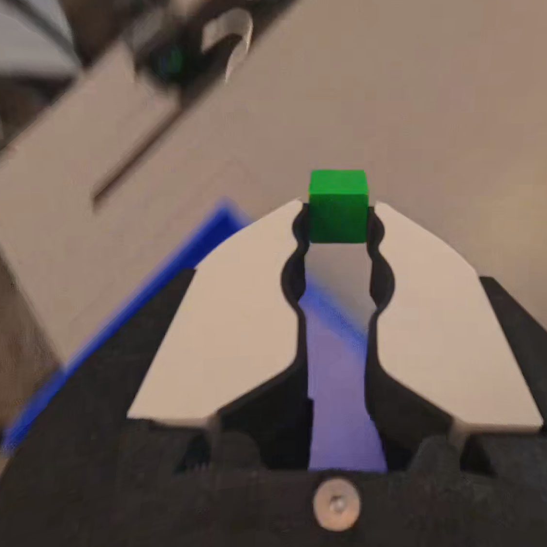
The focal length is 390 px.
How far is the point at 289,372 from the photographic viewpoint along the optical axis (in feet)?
0.238

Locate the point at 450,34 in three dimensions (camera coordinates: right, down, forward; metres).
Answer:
(0.180, -0.242, 0.345)

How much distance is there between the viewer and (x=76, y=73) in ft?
5.408

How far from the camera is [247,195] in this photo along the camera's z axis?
0.399 m

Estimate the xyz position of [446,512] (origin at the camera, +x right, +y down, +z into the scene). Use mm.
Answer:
(22, 30, 49)

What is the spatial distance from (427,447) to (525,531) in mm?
15

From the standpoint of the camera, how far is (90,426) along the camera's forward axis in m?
0.070

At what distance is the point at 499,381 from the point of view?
0.215 feet

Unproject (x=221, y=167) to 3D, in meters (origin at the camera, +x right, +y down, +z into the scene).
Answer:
(-0.049, -0.115, 0.420)

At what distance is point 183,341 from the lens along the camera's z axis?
81 millimetres

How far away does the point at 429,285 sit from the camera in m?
0.086

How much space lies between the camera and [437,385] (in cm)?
6.6

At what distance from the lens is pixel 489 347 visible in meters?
0.071
